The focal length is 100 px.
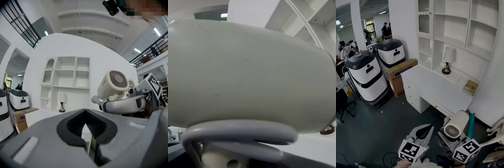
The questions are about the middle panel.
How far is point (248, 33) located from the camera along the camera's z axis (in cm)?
6.0

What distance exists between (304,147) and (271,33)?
88.8cm

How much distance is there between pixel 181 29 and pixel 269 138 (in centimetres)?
8.3

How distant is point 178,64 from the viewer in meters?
0.04

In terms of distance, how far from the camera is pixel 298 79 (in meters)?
0.07

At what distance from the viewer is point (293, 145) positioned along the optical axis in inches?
30.00

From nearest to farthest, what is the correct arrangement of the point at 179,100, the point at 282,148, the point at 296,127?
1. the point at 179,100
2. the point at 296,127
3. the point at 282,148

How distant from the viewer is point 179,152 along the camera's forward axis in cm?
5.0

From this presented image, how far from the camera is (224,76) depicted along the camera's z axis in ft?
0.17

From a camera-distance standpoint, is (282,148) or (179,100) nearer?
(179,100)

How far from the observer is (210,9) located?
126.04 inches

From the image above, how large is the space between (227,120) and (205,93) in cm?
2.0

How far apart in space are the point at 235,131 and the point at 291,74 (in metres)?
0.05

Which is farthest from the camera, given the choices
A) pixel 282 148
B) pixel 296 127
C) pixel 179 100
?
pixel 282 148

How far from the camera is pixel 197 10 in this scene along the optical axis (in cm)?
296.7

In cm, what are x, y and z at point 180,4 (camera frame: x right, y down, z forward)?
(-233.8, -305.1, 258.3)

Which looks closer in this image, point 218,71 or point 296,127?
point 218,71

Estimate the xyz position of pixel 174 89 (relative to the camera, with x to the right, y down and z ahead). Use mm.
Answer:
(-40, 2, 43)

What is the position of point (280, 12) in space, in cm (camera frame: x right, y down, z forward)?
(30.7, -67.5, 90.9)

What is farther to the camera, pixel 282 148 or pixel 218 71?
pixel 282 148

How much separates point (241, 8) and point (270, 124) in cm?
225.9

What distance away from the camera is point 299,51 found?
0.07 metres

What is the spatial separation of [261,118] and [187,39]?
6.3cm
